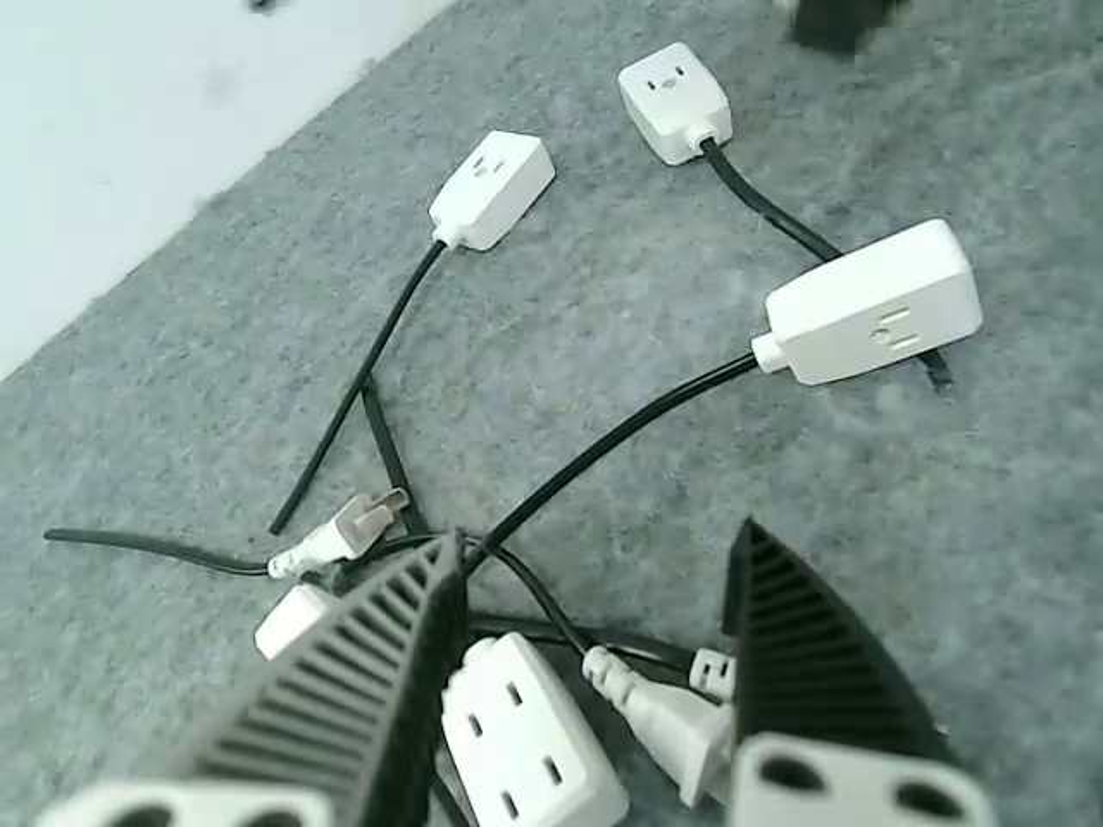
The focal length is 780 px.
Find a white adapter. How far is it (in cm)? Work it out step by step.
Location: (504, 176)
Edges: (446, 242), (537, 138)
Size in pixels = √((537 - 446)² + (242 - 138)²) = 138 px
True size ≈ 5.5 cm
Depth = focal length × true size / size in pixels = 780 × 5.5 / 138 = 31.1 cm
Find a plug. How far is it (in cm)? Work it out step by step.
Location: (898, 297)
Edges: (841, 257), (884, 364)
Size in pixels = √((884 - 841)² + (364 - 257)²) = 115 px
True size ≈ 3.2 cm
Depth = focal length × true size / size in pixels = 780 × 3.2 / 115 = 21.7 cm
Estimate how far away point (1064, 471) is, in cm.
19.0
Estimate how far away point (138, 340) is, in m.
0.380
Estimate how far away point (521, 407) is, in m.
0.264
